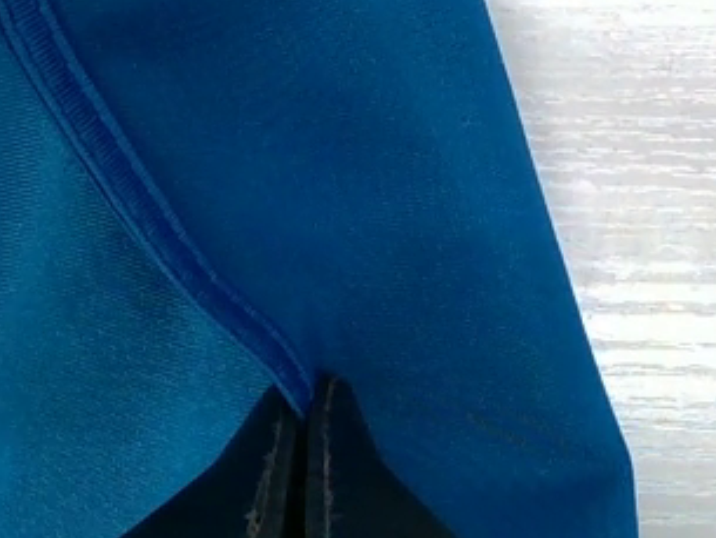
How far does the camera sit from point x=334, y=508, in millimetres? 92 mm
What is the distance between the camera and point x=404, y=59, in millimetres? 133 mm
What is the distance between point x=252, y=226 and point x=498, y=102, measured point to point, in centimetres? 4.1 cm
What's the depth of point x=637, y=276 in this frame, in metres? 0.147 m
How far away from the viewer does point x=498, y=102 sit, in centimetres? 13.6 cm
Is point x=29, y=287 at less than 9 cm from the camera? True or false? false
